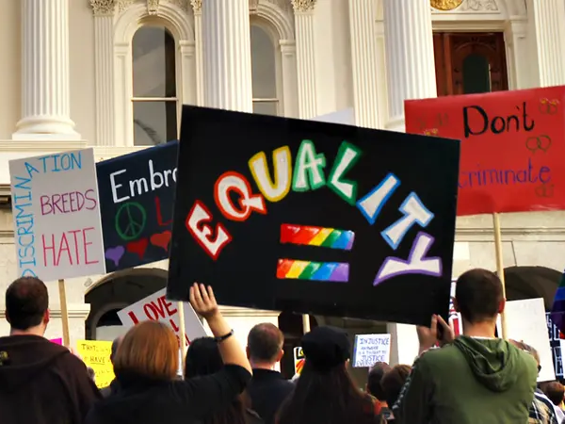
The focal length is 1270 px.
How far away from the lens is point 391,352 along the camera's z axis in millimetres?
20560

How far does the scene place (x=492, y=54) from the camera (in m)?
25.1

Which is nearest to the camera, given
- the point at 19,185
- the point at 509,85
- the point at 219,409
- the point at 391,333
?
the point at 219,409

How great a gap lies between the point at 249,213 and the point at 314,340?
66cm

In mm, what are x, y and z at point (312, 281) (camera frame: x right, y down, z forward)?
(138, 321, 5899)

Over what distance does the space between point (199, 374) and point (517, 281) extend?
2001cm

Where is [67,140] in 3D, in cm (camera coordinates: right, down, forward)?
(-350, -116, 2057)

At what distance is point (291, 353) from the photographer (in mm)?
24072

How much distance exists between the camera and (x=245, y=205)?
5.85m

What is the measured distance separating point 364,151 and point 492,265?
15.5m

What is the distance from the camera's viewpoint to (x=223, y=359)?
204 inches

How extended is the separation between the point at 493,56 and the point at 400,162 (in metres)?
19.5

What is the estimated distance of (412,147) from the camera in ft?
20.3

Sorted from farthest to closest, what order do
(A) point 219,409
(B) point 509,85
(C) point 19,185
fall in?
(B) point 509,85, (C) point 19,185, (A) point 219,409

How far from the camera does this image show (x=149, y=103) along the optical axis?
23.7m

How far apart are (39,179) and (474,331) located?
596 cm

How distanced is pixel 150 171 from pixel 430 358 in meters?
6.01

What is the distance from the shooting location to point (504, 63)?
2501cm

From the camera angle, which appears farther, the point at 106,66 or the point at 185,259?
the point at 106,66

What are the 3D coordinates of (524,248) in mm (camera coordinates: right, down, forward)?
(4105, 614, 21597)

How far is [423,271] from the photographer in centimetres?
600

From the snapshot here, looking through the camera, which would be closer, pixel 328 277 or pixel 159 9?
pixel 328 277

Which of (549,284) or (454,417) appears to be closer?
(454,417)
